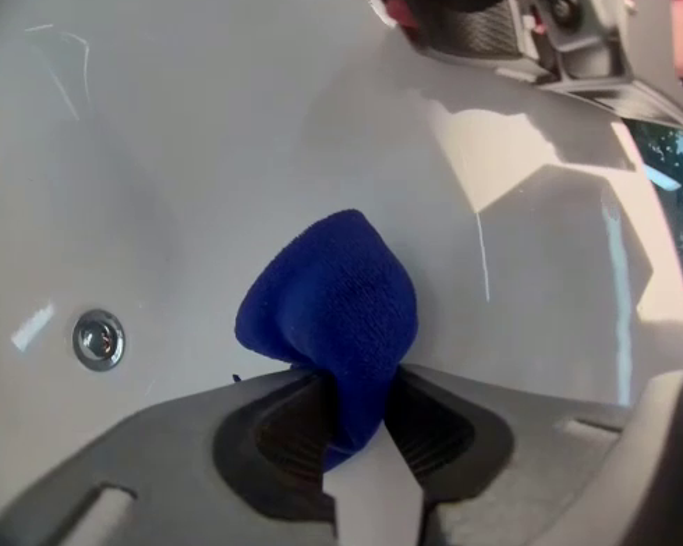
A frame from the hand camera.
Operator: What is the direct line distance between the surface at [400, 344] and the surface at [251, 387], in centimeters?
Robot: It's about 6.2 cm.
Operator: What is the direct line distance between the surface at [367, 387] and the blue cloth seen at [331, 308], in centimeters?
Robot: It's about 3.9 cm.
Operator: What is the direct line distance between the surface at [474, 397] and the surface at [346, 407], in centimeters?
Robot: It's about 5.6 cm.
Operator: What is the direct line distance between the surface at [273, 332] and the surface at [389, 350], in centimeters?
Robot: It's about 5.5 cm.
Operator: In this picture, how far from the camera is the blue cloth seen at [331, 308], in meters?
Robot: Its depth is about 0.083 m.
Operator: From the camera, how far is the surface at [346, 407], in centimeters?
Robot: 8.7 cm.
